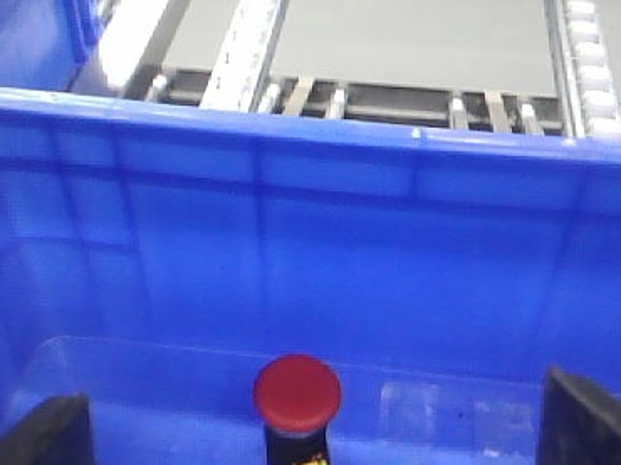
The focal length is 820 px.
Q1. Getting the red button to the blue crate near x=41, y=244 means moving it which way on screen, right or left?
A1. Left

Q2. For the blue crate near x=41, y=244 to reach the red button, which vertical direction in the image does it need to move?
A2. Down

Q3. Would the gripper's fingertips pass the red button on a forward move of 310 mm?
A3. Yes

